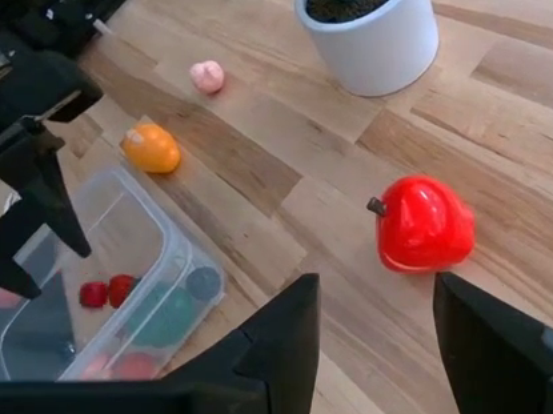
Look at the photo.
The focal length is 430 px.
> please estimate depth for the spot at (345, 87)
36.1 centimetres
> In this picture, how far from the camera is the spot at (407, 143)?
31.6 centimetres
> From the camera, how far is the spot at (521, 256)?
24.1 centimetres
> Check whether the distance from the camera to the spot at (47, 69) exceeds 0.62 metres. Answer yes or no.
no
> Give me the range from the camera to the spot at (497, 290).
24.1 centimetres
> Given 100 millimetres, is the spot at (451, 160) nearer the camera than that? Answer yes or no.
no
